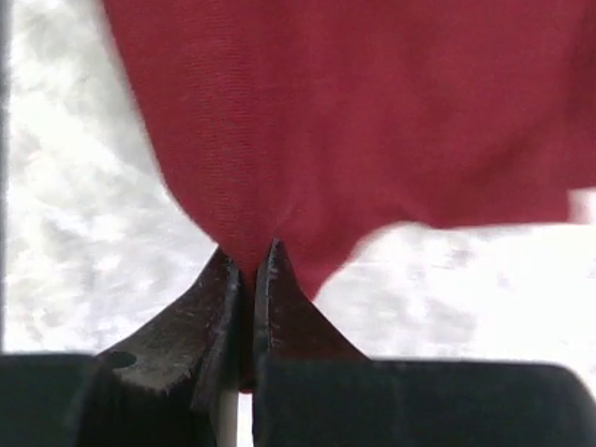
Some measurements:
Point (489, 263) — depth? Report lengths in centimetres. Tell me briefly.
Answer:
Point (489, 263) appears at a camera distance of 25.6 centimetres.
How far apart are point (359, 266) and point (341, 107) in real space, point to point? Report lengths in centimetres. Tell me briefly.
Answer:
Measured point to point, point (359, 266) and point (341, 107) are 7.3 centimetres apart.
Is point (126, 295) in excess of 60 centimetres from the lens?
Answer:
No.
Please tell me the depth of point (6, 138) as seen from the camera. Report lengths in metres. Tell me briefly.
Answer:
Point (6, 138) sits 0.237 metres from the camera.
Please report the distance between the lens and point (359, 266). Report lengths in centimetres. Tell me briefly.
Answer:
Measured from the camera, point (359, 266) is 25.7 centimetres away.
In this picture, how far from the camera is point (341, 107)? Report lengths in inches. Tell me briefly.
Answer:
Point (341, 107) sits 8.8 inches from the camera.
